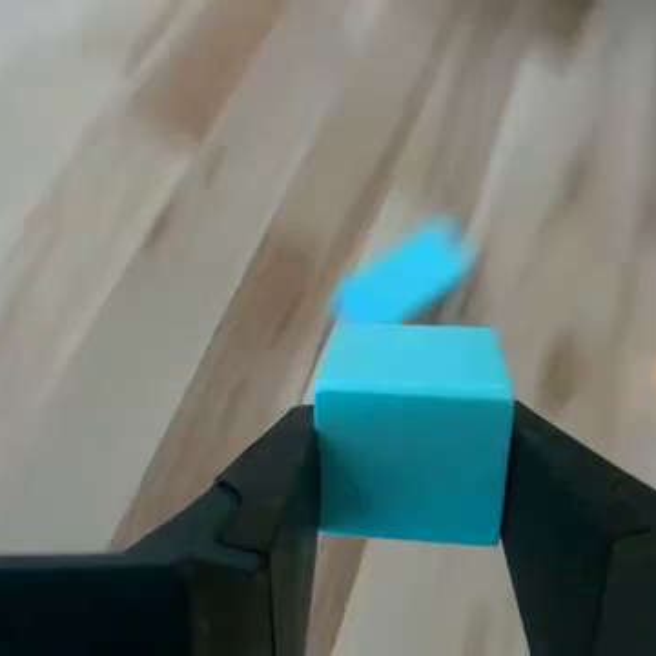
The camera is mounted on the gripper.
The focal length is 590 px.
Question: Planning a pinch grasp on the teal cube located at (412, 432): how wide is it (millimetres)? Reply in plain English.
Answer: I'd put it at 30 millimetres.

